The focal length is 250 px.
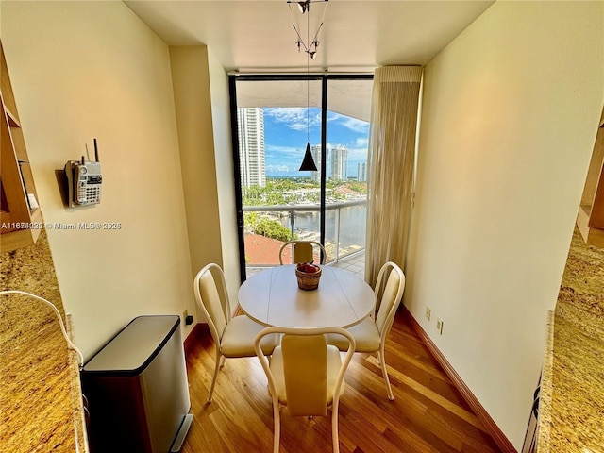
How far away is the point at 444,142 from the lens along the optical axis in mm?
2037

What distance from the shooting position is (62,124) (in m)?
1.11

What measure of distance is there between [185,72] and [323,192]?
1.71 m

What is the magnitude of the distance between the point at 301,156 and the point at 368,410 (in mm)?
2345

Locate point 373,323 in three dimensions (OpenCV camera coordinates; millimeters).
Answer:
(525, 713, 1859)

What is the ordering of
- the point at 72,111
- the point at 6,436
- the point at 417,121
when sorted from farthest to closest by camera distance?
1. the point at 417,121
2. the point at 72,111
3. the point at 6,436

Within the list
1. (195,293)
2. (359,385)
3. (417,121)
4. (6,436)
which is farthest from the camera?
(417,121)

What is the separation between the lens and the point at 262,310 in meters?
1.55

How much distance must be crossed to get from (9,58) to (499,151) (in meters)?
2.25

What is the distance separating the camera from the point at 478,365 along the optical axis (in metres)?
1.64

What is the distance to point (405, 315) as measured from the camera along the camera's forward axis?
2.74m

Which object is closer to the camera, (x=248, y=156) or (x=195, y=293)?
(x=195, y=293)

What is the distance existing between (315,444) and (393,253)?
1.84 metres

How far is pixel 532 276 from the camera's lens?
1238 millimetres

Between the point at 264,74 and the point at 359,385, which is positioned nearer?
the point at 359,385

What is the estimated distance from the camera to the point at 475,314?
5.45 ft

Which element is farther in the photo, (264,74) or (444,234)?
(264,74)

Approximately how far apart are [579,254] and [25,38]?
2172 millimetres

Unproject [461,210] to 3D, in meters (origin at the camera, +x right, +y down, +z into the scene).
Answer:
(1.14, -0.11, 1.81)

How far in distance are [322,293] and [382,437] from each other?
0.91 m

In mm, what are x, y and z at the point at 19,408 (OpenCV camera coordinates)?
(-734, 472, 655)

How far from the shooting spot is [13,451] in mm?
585

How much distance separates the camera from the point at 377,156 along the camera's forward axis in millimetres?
2588
